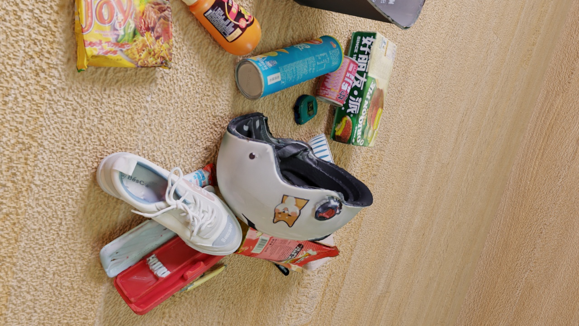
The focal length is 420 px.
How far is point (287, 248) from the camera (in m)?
0.77
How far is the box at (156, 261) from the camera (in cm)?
64.5
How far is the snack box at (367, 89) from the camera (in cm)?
91.7
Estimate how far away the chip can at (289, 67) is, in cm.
73.9
